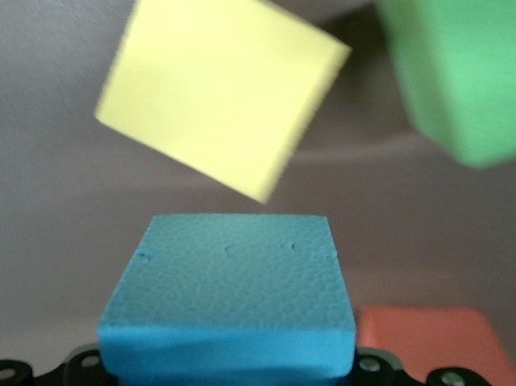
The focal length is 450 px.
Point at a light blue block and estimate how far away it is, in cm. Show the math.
Pixel: (225, 297)
Opposite edges: (110, 301), (347, 298)
Apparent size = sqrt((347 - 110)^2 + (301 - 298)^2) = 237 px
Real size ≈ 5.9 cm
Distance from the camera = focal length * real size / apparent size = 450 * 5.9 / 237 = 11.2 cm
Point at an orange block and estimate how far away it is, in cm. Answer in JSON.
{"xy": [431, 339], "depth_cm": 21.8}
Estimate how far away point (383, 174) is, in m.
0.216
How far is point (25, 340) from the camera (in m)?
0.264
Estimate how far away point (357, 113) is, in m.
0.206
